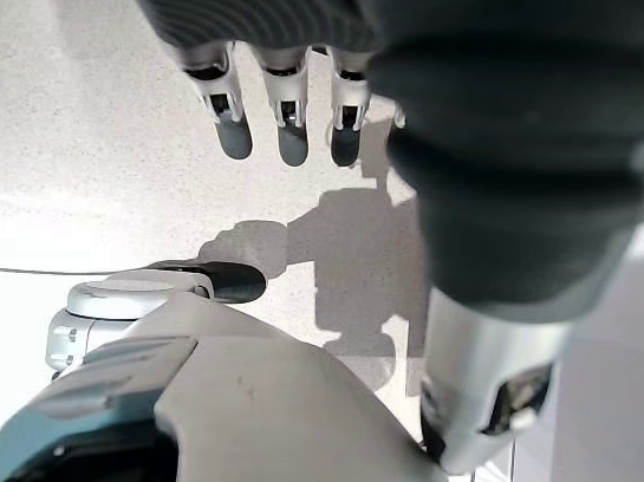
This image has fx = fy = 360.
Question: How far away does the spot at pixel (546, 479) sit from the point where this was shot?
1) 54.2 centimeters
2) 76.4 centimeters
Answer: 1

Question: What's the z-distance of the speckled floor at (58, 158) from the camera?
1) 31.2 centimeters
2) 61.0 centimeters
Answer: 2

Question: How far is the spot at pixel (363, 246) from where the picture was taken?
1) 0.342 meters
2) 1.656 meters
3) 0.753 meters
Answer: 3

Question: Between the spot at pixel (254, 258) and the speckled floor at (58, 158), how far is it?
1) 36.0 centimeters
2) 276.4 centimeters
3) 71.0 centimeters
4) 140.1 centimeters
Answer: 1

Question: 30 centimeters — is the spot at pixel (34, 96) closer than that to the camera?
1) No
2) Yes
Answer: 1

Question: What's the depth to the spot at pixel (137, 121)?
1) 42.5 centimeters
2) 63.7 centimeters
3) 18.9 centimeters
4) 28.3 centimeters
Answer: 2

